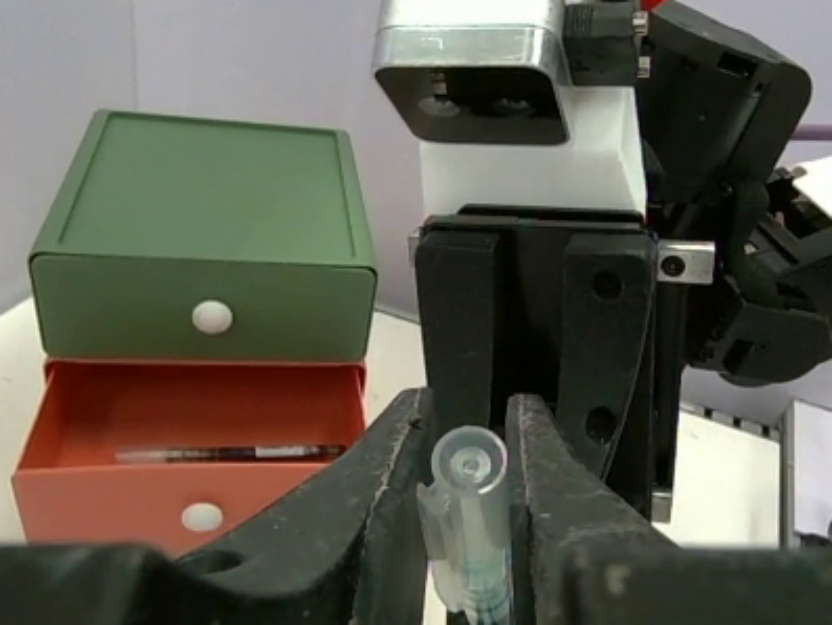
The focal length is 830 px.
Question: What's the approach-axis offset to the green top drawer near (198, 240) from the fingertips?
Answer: 248 mm

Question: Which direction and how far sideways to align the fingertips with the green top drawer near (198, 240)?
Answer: 169 mm to the left

